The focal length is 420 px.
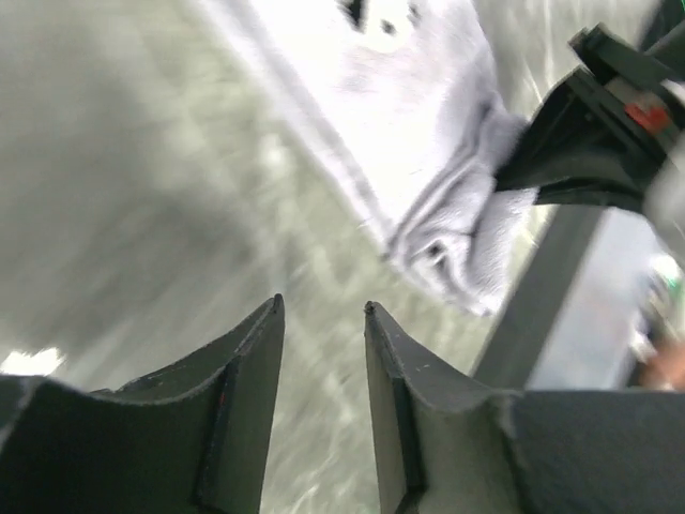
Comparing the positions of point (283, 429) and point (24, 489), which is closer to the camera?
point (24, 489)

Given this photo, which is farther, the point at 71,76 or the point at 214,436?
the point at 71,76

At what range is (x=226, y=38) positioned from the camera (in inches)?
6.10

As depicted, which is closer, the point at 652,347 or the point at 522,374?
the point at 522,374

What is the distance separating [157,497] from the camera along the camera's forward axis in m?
0.06

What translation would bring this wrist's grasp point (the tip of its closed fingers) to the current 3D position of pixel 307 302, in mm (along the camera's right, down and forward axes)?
(-11, 4, 63)

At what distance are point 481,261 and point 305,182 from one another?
110 millimetres

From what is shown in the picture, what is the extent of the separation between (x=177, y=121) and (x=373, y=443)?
0.23 meters

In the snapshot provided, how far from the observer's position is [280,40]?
0.558 feet

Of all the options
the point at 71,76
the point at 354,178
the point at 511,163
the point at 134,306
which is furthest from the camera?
the point at 511,163

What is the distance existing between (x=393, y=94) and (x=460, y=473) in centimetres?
20.7

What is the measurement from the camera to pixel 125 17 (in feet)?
0.43

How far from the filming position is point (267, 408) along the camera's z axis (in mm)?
121

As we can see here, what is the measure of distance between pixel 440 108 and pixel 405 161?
0.141ft

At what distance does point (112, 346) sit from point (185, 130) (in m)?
0.08

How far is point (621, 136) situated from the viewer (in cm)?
17.3

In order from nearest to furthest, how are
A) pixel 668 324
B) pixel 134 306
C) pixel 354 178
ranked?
1. pixel 134 306
2. pixel 354 178
3. pixel 668 324

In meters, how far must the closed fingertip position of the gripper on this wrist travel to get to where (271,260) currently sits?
0.05

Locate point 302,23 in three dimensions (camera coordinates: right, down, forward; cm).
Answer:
(-1.6, -9.9, 17.4)

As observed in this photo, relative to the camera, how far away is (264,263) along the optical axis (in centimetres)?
18.9

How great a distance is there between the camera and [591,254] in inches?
19.08

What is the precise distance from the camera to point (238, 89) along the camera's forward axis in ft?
0.53

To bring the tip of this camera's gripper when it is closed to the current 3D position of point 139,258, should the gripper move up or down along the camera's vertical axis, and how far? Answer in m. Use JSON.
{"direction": "up", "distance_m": 0.018}

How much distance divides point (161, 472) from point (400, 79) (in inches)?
8.37

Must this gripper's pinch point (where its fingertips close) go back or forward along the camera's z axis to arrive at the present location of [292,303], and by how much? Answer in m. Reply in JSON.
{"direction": "forward", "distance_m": 0.057}

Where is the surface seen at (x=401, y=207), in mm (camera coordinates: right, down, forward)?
(34, -29, 232)

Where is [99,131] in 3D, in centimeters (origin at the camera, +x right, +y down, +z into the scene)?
(-7.9, -4.2, 13.5)
